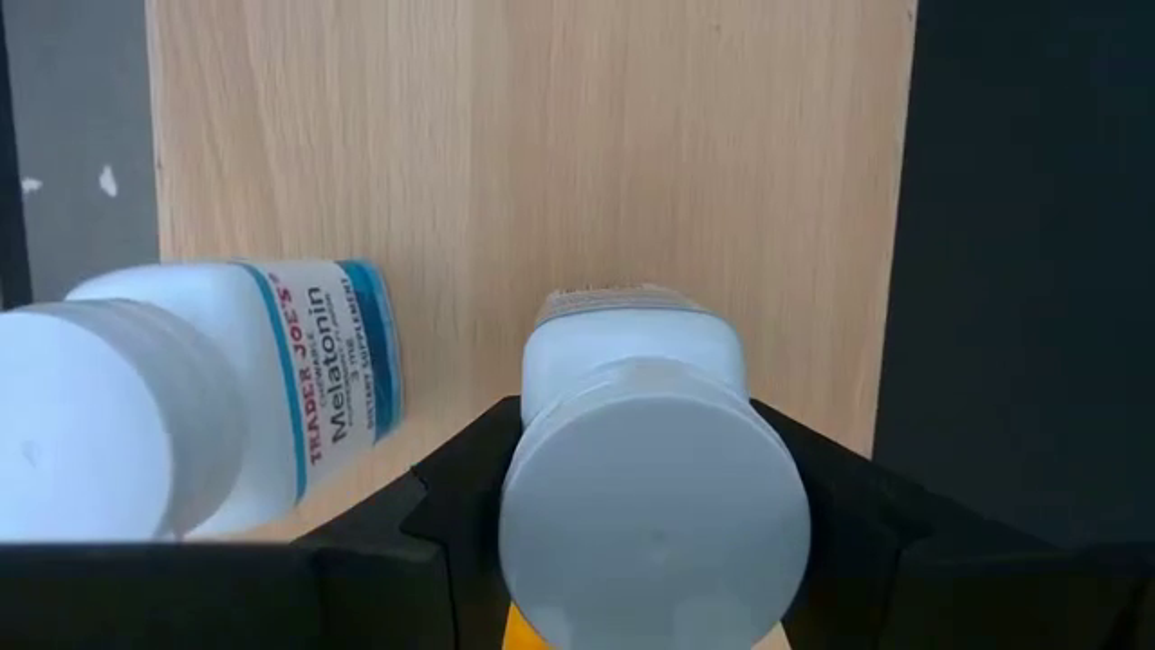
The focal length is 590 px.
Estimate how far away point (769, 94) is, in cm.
13.8
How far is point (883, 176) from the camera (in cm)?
13.8
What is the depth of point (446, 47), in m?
0.143
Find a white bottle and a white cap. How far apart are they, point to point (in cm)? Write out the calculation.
White bottle: pixel (656, 522), depth ~ 6.8 cm
White cap: pixel (118, 436), depth ~ 7.5 cm
Difference across the image ~ 7.0 cm
Depth difference = 7.5 - 6.8 = 0.7 cm
Total distance = sqrt(difference across the image**2 + depth difference**2) = sqrt(7.0**2 + 0.7**2) = 7.0 cm
